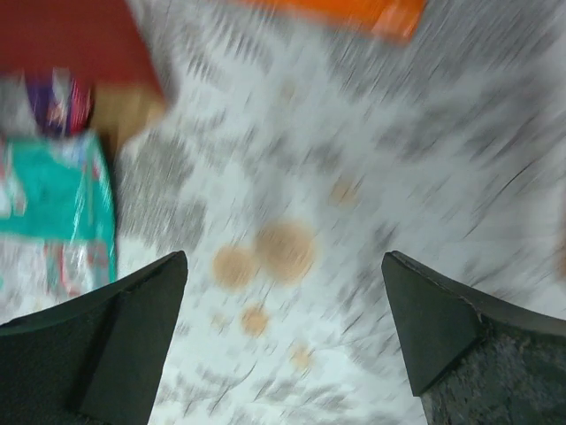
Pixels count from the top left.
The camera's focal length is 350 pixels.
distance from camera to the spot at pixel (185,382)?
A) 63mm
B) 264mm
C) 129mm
B)
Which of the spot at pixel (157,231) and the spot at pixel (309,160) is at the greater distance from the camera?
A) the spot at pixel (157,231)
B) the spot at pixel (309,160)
A)
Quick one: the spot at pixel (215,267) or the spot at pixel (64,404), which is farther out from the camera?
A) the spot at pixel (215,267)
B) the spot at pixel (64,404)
A)
